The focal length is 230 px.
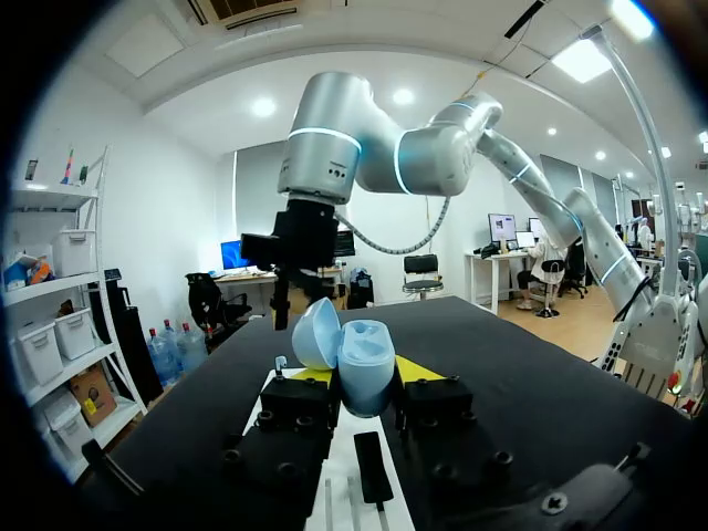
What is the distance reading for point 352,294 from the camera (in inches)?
100.36

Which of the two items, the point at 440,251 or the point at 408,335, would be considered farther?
the point at 440,251

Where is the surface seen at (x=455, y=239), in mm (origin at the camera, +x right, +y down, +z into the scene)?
(1131, -384, 2761)

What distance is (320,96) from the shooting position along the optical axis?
0.22m

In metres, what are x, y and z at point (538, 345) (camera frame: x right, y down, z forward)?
(0.311, 0.136, 0.318)

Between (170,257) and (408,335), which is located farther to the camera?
(170,257)

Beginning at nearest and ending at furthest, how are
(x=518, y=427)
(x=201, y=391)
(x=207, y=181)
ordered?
(x=518, y=427)
(x=201, y=391)
(x=207, y=181)

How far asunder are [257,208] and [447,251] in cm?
250.4

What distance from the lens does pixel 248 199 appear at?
2.71 m

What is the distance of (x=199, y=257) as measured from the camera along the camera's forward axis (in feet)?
7.61

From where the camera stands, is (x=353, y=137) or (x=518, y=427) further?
(x=353, y=137)

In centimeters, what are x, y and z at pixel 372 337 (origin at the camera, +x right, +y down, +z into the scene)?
(0.4, 3.3, 11.1)

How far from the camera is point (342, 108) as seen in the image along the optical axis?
225 millimetres

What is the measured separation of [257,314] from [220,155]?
2.34 m

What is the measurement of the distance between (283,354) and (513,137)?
3.89 metres

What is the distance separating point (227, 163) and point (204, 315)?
2.20m

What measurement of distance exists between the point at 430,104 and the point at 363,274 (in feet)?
7.08

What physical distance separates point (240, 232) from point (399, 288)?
86.35 inches

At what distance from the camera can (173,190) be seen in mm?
1793

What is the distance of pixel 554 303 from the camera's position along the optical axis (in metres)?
2.29

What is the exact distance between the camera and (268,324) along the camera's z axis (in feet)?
2.00

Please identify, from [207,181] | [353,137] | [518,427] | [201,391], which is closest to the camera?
[518,427]

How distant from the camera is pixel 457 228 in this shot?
9.000ft
